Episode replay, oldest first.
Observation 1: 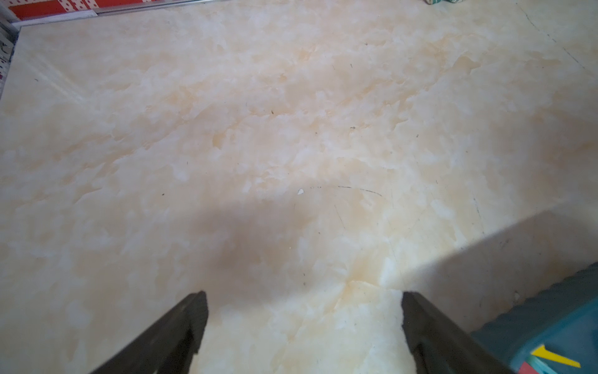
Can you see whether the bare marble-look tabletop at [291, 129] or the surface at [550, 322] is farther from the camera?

the bare marble-look tabletop at [291, 129]

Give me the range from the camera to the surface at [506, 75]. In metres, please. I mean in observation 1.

0.291 m

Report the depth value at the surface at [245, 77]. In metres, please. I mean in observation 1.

0.272 m

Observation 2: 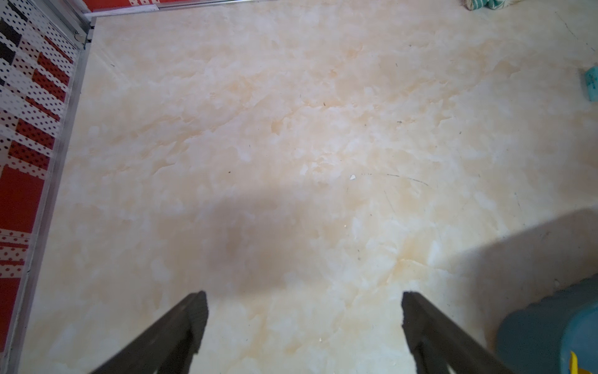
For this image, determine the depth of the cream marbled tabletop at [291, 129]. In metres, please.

0.260 m

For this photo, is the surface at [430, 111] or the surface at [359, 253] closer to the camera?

the surface at [359, 253]

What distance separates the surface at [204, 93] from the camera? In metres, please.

0.276 m

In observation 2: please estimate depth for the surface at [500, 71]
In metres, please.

0.307 m

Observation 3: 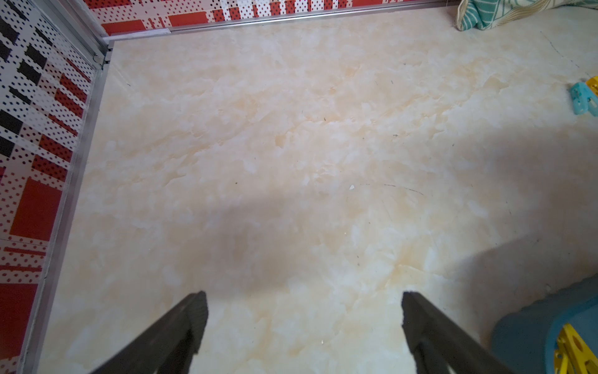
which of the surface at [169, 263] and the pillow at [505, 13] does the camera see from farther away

the pillow at [505, 13]

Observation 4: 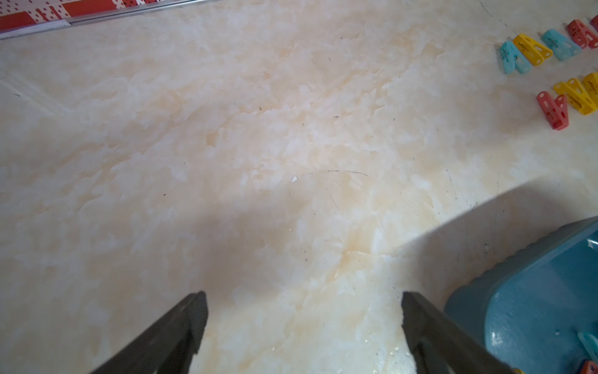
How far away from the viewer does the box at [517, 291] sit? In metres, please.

0.210 m

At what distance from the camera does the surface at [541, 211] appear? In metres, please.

0.245 m

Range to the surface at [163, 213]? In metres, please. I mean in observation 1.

0.207 m

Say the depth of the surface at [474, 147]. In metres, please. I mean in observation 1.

0.248 m

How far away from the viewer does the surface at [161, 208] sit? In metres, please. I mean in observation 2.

0.221 m

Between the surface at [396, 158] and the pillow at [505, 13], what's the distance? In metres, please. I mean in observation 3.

0.337 m

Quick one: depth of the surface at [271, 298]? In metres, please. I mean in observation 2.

0.195 m

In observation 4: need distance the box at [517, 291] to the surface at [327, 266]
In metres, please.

0.192 m

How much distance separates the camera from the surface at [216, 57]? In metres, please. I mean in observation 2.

0.298 m

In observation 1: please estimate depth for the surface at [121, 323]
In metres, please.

0.175 m

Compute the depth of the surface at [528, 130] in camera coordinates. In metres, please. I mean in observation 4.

0.284 m

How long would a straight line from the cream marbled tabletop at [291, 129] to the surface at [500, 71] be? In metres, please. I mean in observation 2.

0.322 m

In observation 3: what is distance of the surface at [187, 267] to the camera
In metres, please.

0.216 m

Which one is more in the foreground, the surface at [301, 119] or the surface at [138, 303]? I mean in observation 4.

the surface at [138, 303]

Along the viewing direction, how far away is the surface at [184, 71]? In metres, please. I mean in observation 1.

0.271 m

